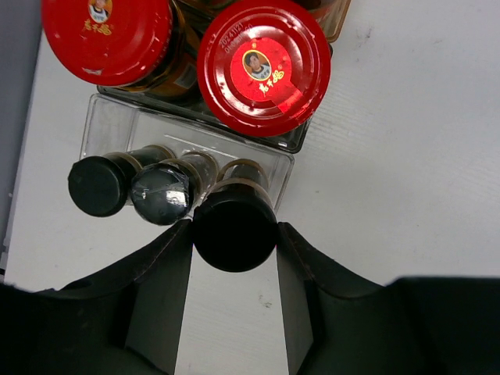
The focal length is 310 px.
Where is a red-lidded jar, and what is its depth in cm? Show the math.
Pixel: (264, 54)
Opposite edges: (198, 68), (330, 68)
Span in pixels = 330 - 198 = 132 px
Actual span ≈ 6.4 cm
Distance = focal length × actual span / span in pixels = 310 × 6.4 / 132 = 15.0 cm
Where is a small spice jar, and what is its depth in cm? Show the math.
Pixel: (167, 187)
Opposite edges: (166, 160), (186, 214)
Span in pixels = √((186 - 166)² + (214 - 160)²) = 58 px
Actual span ≈ 3.6 cm
Distance = focal length × actual span / span in pixels = 310 × 3.6 / 58 = 19.2 cm
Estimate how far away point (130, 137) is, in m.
0.29
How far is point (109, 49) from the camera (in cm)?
14.8
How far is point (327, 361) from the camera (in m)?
0.07
